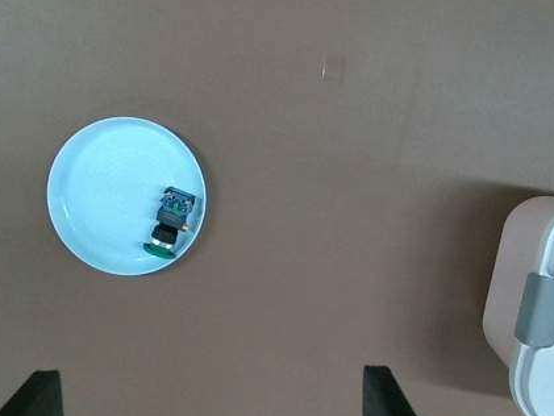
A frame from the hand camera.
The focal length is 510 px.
The depth of the blue plate at (94, 190) is 23.3 inches.
From the lens, the spot at pixel (319, 223) is about 24.0 inches away.
The range from the camera to the spot at pixel (298, 233) is 24.0 inches.
Taking depth into account, the spot at pixel (79, 340) and the blue plate at (94, 190) are 7.5 inches apart.
